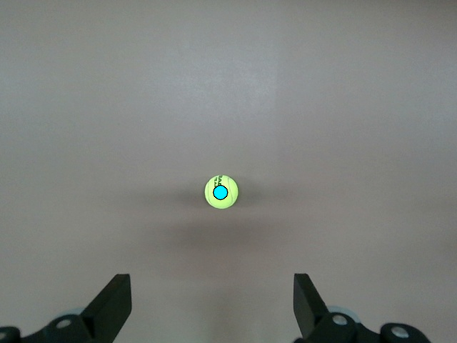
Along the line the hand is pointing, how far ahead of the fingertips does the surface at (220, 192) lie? 34.8 cm
